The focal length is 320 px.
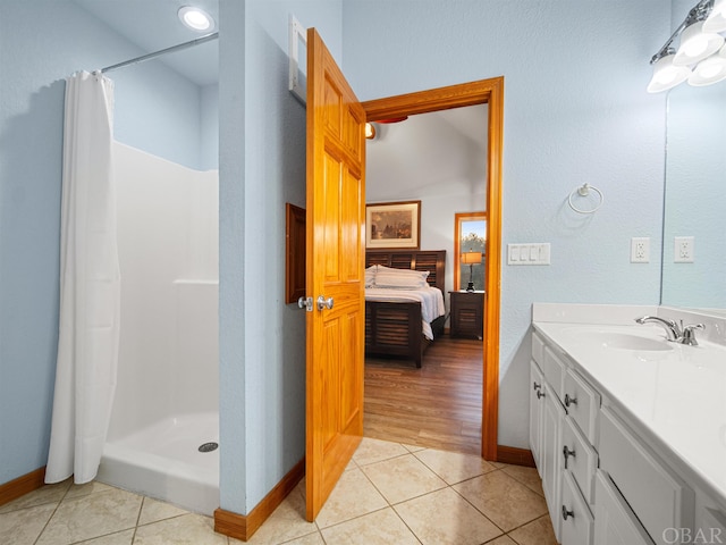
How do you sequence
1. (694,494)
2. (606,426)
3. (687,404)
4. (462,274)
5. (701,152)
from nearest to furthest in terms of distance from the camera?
1. (694,494)
2. (687,404)
3. (606,426)
4. (701,152)
5. (462,274)

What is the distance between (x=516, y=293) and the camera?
1.76 metres

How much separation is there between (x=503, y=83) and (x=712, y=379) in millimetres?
1628

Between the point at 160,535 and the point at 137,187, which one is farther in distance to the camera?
the point at 137,187

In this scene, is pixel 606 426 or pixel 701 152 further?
pixel 701 152

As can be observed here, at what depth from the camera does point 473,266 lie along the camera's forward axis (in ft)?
18.0

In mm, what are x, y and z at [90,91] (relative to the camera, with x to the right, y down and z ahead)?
(-1333, -884, 1539)

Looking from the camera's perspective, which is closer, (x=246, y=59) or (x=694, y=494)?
(x=694, y=494)

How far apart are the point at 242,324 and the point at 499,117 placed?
1697 millimetres

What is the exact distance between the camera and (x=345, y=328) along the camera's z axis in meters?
1.71

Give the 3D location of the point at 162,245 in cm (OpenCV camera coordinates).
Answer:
(-130, -17, 204)

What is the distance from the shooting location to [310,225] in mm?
1257

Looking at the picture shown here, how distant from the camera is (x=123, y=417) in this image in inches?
72.2

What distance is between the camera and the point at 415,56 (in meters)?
1.89

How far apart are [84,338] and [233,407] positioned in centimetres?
89

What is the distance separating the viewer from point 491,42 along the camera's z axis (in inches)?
69.5

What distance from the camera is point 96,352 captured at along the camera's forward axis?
1.51m

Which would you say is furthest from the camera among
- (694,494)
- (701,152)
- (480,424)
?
(480,424)

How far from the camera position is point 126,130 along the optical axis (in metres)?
2.03

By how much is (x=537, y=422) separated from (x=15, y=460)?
7.95ft

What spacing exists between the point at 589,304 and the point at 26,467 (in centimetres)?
287

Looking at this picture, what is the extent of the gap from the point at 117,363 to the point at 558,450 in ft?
6.94

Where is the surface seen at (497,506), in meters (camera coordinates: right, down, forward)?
(0.61, 1.06, 1.42)
